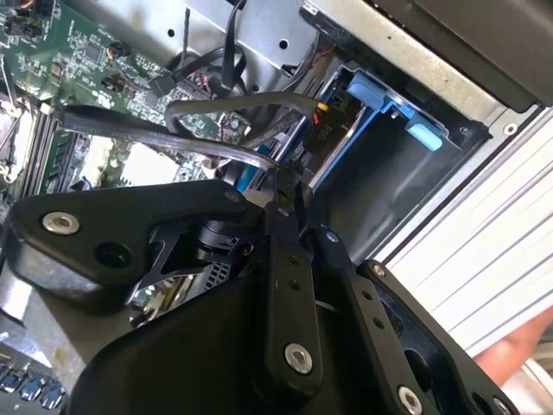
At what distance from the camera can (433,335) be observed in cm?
9.2

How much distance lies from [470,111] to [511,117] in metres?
0.016

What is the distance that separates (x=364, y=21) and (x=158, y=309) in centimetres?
36.4

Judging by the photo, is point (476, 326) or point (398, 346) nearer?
point (398, 346)

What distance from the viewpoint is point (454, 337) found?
16.24 inches

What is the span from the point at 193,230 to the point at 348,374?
5.8 cm

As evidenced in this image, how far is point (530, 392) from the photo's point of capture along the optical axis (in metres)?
0.489

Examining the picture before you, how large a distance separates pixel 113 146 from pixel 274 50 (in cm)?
20.0

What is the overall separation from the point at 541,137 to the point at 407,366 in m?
0.314

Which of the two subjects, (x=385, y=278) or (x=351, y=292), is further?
(x=385, y=278)

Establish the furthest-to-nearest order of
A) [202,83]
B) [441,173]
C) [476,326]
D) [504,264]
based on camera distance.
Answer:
1. [476,326]
2. [504,264]
3. [202,83]
4. [441,173]

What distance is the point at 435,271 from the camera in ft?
1.217

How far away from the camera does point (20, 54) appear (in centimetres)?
29.1

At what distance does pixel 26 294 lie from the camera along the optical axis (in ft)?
0.215

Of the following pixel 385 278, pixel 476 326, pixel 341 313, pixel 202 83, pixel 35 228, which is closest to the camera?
pixel 35 228

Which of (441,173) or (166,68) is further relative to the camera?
(166,68)

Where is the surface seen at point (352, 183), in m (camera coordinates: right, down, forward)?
(0.058, -0.017, 0.257)

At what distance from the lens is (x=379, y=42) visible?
0.416 feet

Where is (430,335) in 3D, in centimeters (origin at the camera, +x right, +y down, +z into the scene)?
(4.2, 3.5, 9.3)

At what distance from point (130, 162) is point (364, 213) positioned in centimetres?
22.3

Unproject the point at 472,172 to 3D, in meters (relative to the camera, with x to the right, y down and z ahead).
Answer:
(0.086, -0.015, 0.147)

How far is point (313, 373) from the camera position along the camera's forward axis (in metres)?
0.063

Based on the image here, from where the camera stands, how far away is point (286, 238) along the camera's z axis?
0.341 ft
